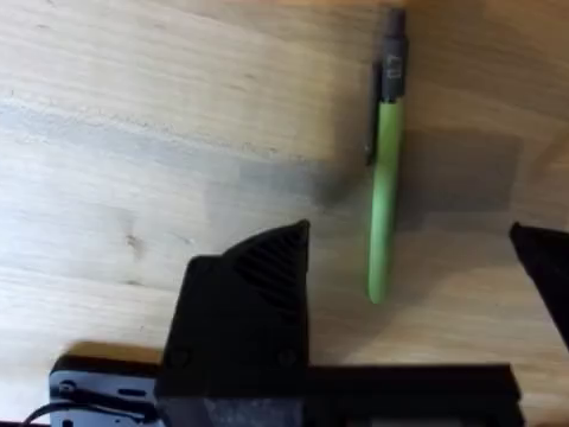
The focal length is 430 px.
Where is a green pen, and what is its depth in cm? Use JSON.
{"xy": [390, 82], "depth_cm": 17.7}
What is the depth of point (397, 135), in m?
0.190
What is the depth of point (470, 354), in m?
0.281
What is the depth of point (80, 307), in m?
0.238
